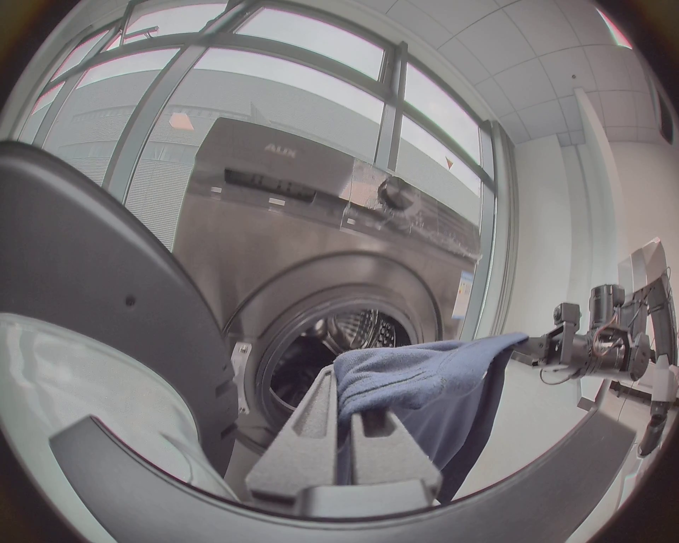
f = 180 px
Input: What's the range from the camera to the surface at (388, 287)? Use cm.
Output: The depth is 30.8 cm.
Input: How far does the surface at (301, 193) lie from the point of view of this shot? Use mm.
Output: 226 mm or so.
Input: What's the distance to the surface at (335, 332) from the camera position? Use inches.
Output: Looks like 23.4 in.
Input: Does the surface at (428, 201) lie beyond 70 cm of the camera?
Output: no
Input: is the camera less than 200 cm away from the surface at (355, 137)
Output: yes
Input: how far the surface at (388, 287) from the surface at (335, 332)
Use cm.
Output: About 35.1 cm.
